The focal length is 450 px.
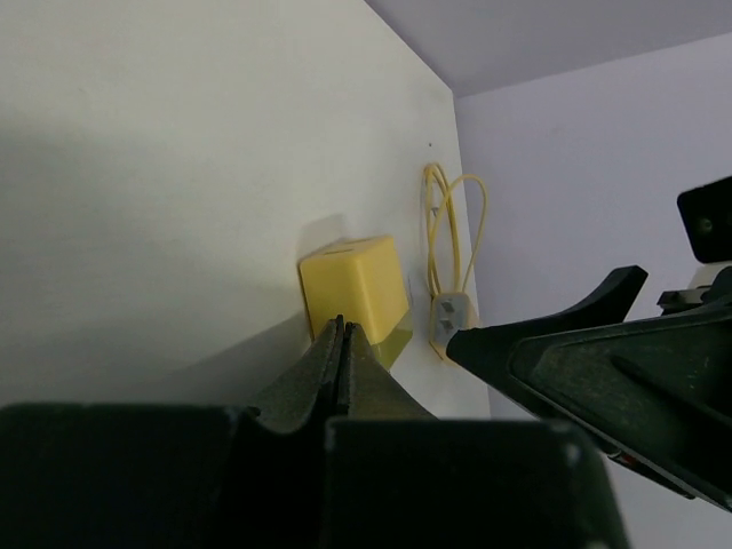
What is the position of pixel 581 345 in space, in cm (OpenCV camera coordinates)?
(7.3, 2.3, 14.9)

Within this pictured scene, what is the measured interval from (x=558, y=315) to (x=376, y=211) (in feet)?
0.36

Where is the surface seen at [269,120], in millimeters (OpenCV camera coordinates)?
(-31, -52, 148)

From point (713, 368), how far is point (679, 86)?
44.6 cm

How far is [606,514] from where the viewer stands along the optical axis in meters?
0.03

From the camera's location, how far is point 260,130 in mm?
142

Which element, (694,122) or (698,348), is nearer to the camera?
(698,348)

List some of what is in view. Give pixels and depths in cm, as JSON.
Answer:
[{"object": "grey connector", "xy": [451, 315], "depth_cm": 31.0}]

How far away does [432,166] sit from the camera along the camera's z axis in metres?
0.34

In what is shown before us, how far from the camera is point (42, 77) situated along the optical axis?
8.0 centimetres

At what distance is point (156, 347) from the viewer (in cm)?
9.9

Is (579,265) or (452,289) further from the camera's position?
(579,265)

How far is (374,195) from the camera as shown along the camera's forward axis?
0.759ft

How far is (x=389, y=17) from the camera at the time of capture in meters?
0.29

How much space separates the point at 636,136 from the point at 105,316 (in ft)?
1.82

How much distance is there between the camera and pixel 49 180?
80 mm

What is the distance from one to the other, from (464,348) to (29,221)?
188mm

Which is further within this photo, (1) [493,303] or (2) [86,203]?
(1) [493,303]
